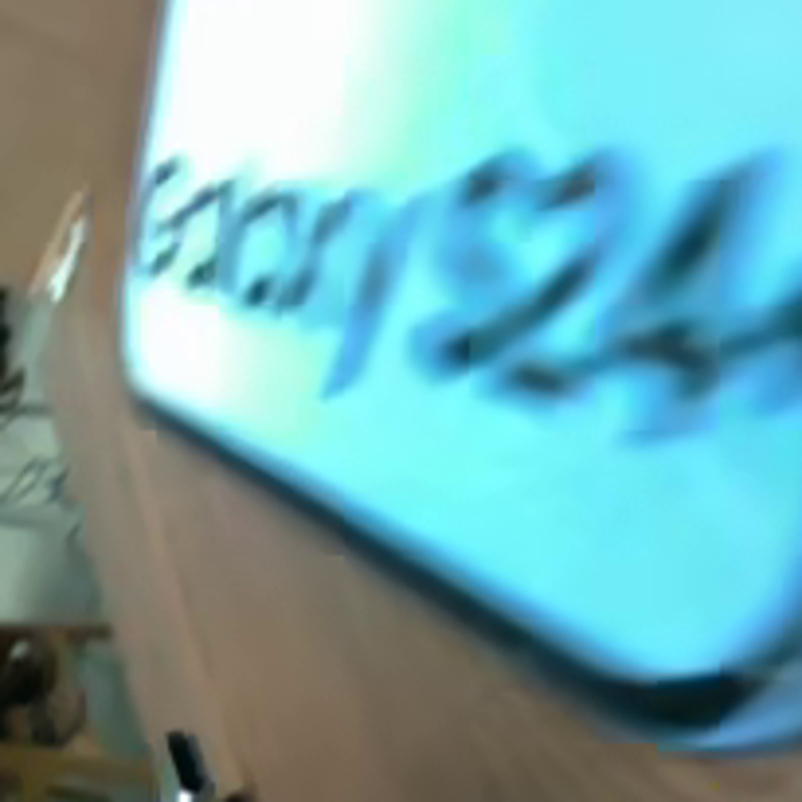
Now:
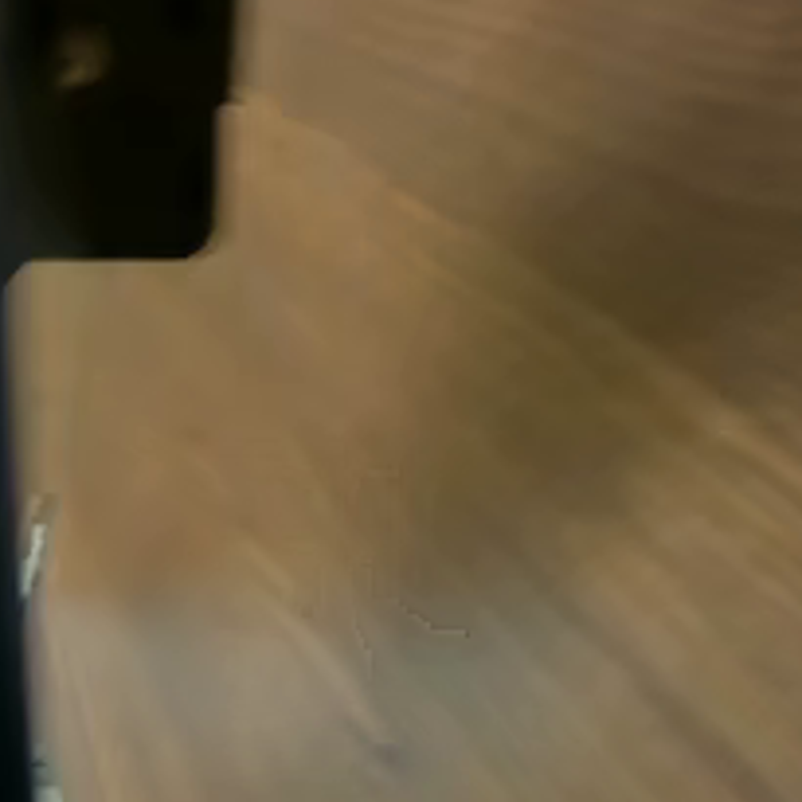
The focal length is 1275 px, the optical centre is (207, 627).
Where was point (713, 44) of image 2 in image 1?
out of view
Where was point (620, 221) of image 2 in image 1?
out of view
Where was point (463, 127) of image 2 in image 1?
out of view
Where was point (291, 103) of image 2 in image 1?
out of view
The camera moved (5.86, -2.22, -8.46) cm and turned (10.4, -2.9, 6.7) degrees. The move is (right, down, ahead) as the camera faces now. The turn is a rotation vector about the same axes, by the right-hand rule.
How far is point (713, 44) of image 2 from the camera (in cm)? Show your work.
Match in image 1: out of view, so can't triangulate
Estimated depth ≈ 33.2 cm
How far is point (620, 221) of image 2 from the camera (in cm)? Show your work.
Match in image 1: out of view, so can't triangulate
Estimated depth ≈ 35.7 cm
